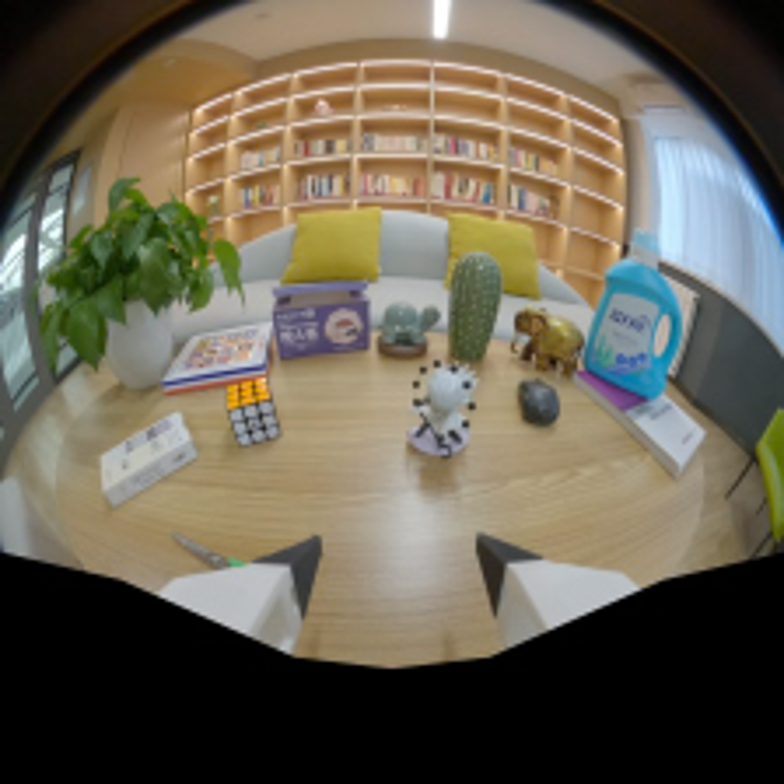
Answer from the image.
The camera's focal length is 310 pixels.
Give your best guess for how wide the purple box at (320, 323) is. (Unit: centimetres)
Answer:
15.7
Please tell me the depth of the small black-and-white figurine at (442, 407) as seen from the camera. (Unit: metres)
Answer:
0.278
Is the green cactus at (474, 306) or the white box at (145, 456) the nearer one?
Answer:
white box
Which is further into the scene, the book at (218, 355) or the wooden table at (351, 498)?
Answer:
book
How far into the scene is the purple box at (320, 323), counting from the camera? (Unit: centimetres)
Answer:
48.3
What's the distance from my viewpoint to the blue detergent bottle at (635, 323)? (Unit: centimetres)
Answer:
35.3
